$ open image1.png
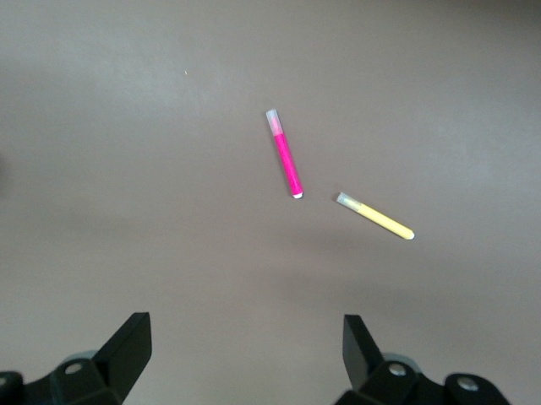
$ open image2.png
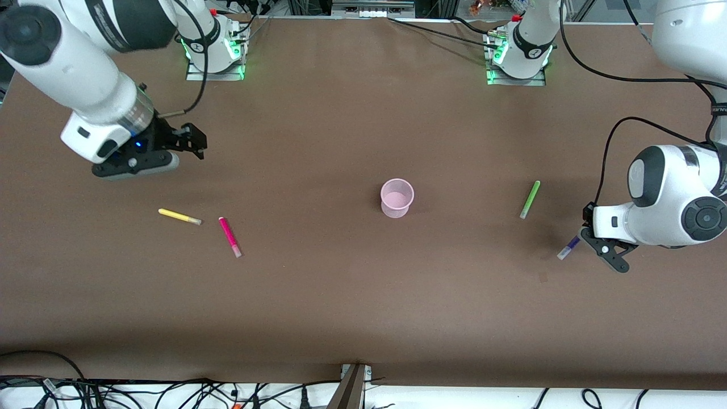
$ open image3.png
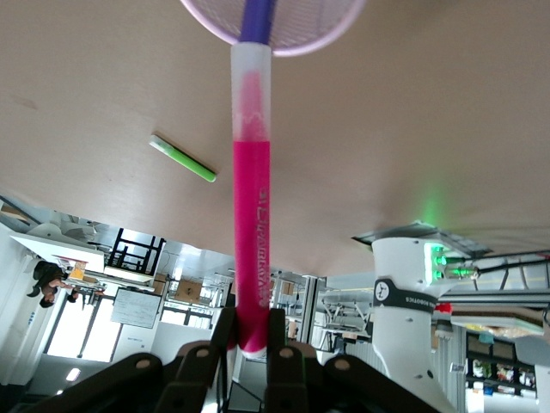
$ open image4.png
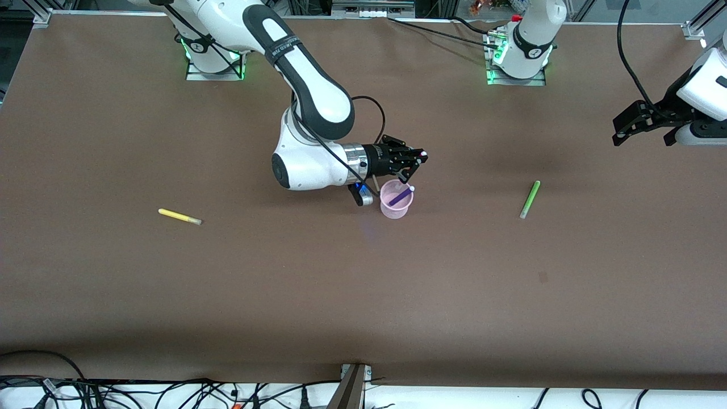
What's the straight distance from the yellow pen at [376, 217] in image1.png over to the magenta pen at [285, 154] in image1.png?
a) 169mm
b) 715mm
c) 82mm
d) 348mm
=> a
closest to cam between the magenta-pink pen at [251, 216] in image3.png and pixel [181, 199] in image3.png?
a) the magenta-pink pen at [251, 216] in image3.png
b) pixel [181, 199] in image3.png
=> a
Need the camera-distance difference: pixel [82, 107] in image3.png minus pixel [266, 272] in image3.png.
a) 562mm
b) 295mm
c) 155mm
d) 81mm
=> b
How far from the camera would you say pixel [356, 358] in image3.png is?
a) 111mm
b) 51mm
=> a
